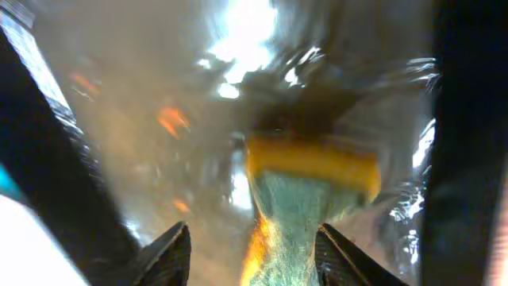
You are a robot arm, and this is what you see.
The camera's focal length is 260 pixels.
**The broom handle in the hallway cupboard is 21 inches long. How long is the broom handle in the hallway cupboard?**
21 inches

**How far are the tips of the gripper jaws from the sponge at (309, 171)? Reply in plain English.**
Straight-line range from the fingertips to the sponge at (309, 171): 3.4 cm.

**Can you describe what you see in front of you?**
The view is quite blurry and shows a dark, shiny surface that looks like a plastic liner, with dark edges on the left and right. A yellow and green object that looks like a sponge is in the lower middle, and there are a few small orange spots to its left. Two dark, ridged fingertips show at the bottom.

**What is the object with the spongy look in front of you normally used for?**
Scrubbing and cleaning, such as washing dishes

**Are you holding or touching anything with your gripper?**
Hard to tell; something yellow and green is by the fingertips

